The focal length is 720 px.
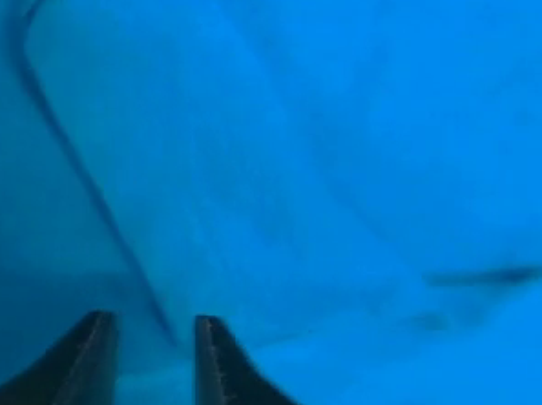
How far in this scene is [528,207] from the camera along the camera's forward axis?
8.35 inches

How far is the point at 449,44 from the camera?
0.18 m

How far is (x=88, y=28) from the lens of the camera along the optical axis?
0.502ft

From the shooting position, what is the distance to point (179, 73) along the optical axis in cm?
16.4

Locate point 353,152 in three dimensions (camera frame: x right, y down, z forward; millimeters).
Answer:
(20, -12, 186)

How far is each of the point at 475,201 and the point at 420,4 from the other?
0.188 ft

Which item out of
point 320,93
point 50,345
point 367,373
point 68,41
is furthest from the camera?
point 367,373

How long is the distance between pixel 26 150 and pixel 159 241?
39 mm

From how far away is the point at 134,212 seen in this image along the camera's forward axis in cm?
17.0

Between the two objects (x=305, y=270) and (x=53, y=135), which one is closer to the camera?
(x=53, y=135)

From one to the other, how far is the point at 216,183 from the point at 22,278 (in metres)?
0.05

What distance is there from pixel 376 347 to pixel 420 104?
70 mm

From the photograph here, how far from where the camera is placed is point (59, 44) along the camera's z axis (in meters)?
0.15

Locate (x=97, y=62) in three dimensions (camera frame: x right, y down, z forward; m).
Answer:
(-0.038, -0.031, 0.156)

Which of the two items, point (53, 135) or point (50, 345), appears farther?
point (53, 135)

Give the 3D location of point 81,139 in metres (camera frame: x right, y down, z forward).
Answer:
(-0.043, -0.014, 0.160)

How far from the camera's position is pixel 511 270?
21.8 centimetres

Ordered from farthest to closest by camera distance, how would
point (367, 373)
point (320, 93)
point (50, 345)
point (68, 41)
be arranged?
point (367, 373) > point (320, 93) > point (68, 41) > point (50, 345)

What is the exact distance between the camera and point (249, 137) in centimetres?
17.5

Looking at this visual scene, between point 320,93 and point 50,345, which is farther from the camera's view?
point 320,93

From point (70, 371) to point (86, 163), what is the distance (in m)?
0.06

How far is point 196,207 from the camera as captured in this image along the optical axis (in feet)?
0.58

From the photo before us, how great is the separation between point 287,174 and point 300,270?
0.03 metres
